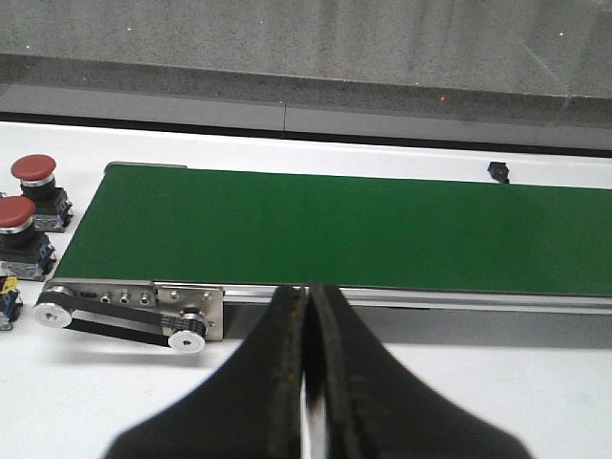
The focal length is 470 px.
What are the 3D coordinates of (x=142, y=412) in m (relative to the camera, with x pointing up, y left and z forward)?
(-0.150, 0.121, 0.348)

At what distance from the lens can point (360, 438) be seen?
6.2 centimetres

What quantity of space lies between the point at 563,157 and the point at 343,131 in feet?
1.039

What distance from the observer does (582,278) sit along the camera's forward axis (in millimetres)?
395

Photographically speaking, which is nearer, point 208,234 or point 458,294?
point 458,294

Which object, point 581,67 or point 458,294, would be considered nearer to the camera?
point 458,294

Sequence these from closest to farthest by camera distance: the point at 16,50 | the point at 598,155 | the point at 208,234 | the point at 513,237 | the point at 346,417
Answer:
the point at 346,417 < the point at 208,234 < the point at 513,237 < the point at 16,50 < the point at 598,155

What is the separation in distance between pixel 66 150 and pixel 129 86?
0.112 meters

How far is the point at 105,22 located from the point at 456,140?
20.80 inches

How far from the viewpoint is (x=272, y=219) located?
16.61 inches

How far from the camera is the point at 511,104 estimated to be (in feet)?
2.038

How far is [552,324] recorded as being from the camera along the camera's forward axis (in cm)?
44.4

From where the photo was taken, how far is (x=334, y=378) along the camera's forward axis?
78mm

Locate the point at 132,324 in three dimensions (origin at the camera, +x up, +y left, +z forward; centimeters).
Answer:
(-8.9, 13.3, 36.1)

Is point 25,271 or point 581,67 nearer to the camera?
point 25,271

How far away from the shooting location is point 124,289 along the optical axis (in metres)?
0.352

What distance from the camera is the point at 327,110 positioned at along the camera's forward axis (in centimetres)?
62.9

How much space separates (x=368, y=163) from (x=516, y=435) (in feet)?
1.187

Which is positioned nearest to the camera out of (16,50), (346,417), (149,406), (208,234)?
(346,417)

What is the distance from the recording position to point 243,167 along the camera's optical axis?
1.949 feet

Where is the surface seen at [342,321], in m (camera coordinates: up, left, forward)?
(-0.024, -0.008, 0.099)

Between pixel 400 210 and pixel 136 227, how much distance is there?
0.782 ft
